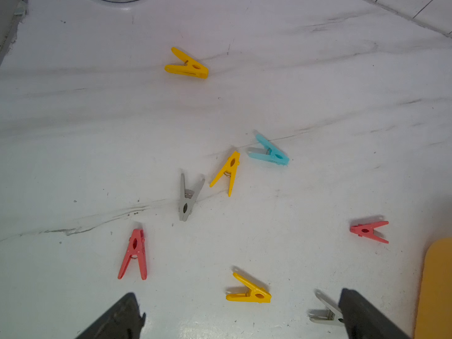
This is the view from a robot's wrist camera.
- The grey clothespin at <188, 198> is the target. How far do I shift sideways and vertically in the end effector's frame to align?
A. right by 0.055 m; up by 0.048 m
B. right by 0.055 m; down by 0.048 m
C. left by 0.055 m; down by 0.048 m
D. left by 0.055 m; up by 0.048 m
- C.
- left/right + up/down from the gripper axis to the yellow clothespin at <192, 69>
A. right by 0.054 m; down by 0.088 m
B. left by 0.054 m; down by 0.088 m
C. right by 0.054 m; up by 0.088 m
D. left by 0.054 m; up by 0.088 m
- D.
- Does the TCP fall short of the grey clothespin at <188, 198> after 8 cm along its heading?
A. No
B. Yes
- B.
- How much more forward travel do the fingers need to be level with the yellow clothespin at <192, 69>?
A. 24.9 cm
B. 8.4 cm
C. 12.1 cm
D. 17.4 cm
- A.
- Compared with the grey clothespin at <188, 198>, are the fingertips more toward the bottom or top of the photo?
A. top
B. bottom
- B.
